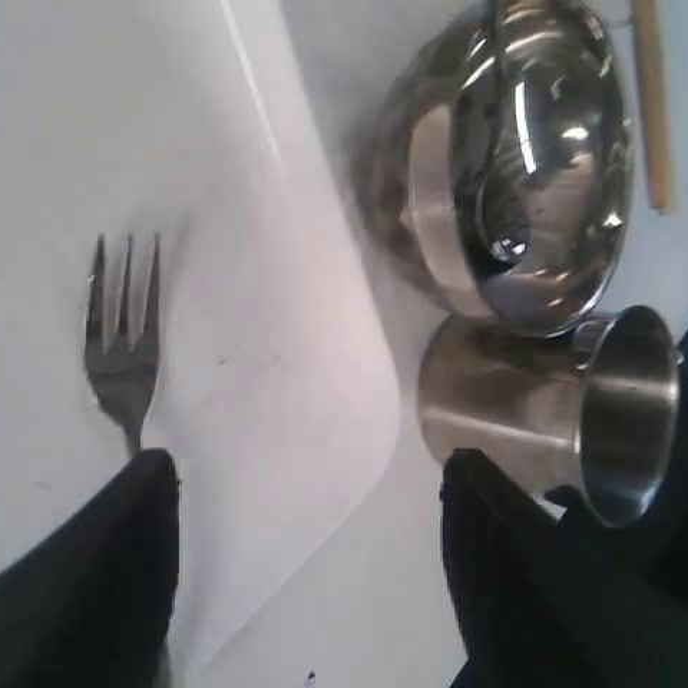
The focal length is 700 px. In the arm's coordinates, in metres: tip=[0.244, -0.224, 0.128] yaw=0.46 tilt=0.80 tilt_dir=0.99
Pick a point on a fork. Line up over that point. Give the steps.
Fork: pixel (125, 346)
Where the gripper would land: (72, 432)
Error right in the picture ≈ 0.015 m
Error up in the picture ≈ 0.023 m
Picture right, in the arm's axes = (cos(yaw), sin(yaw)) = (cos(0.46), sin(0.46)) = (0.896, 0.444)
Picture up, in the arm's axes = (-sin(yaw), cos(yaw)) = (-0.444, 0.896)
Move = error right * picture right + error up * picture up = 0.015 * (0.896, 0.444) + 0.023 * (-0.444, 0.896) = (0.003, 0.027) m
New position = tip + move = (0.244, -0.224) + (0.003, 0.027) = (0.247, -0.197) m
Length of the move = sqrt(0.003^2 + 0.027^2) = 0.027 m
Lined up before moving (within 0.02 m)? 0.027 >= 0.02, so no
